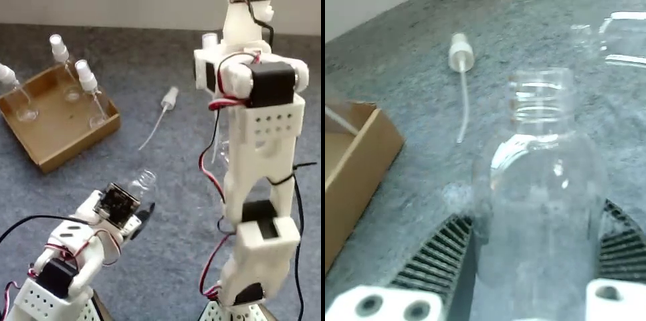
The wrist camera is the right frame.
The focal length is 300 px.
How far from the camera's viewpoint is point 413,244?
0.670 ft

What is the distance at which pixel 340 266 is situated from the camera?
0.693 feet

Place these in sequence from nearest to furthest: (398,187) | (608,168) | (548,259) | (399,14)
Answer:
(548,259) → (608,168) → (398,187) → (399,14)

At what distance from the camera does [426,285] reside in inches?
3.53

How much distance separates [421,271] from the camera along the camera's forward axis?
0.310 feet

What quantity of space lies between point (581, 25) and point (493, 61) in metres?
0.089

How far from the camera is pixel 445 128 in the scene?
0.838 feet

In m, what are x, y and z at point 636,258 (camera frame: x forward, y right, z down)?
(0.088, 0.045, 0.029)

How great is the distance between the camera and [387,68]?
32.8 centimetres

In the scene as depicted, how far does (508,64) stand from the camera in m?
0.279

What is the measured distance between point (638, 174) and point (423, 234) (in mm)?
146

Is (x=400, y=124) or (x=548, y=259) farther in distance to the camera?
(x=400, y=124)

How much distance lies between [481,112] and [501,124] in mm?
25

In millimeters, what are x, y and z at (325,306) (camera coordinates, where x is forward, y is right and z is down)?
(199, -102, 93)

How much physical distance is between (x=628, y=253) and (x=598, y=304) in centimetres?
2.7

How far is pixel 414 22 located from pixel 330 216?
259 mm

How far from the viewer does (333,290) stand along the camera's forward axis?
20.3 centimetres

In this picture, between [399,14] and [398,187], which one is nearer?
[398,187]

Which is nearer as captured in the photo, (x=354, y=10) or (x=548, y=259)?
(x=548, y=259)

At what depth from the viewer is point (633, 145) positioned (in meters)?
0.198

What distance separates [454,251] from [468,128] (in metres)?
0.155

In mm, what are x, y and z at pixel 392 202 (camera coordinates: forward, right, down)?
(229, -69, 31)

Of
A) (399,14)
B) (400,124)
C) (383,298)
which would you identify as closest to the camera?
(383,298)
